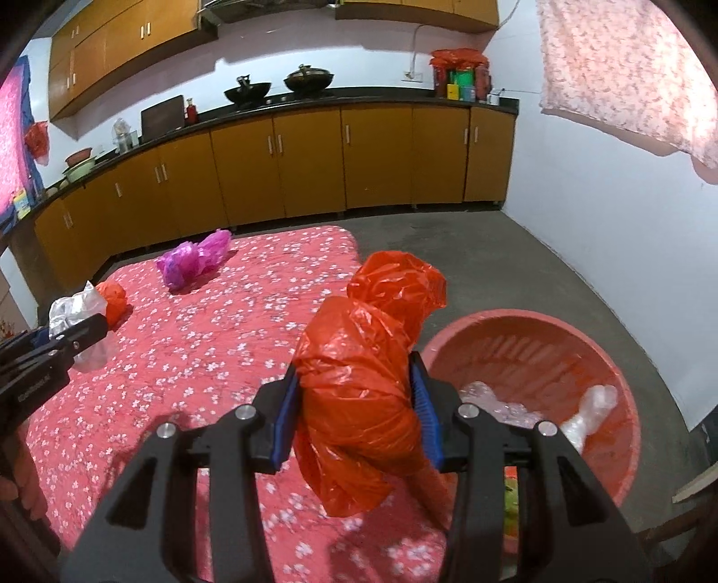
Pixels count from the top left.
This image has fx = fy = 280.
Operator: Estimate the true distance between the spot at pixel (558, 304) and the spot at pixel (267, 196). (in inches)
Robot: 65.6 inches.
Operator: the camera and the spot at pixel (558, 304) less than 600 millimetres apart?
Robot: Nope.
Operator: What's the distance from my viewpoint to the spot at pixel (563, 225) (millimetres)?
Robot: 1215 millimetres.
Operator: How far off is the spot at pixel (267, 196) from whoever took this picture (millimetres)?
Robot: 1531 millimetres.
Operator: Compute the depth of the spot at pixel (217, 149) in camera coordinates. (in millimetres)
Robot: 1284 millimetres.
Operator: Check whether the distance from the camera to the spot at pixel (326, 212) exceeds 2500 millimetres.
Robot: Nope.
